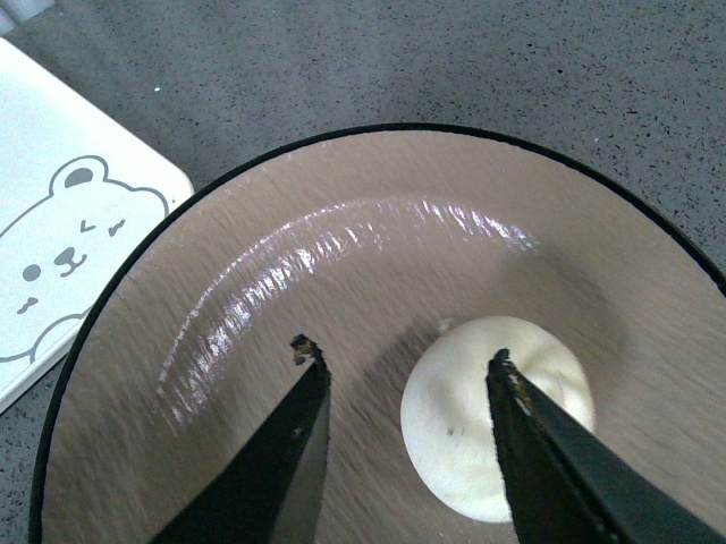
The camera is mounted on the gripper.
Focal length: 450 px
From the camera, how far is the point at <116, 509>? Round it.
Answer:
0.14 meters
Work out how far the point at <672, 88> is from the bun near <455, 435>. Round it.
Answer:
0.24 meters
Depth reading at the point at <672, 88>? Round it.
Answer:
0.25 meters
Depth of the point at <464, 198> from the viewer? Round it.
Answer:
0.18 meters
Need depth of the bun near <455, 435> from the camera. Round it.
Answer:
0.13 meters
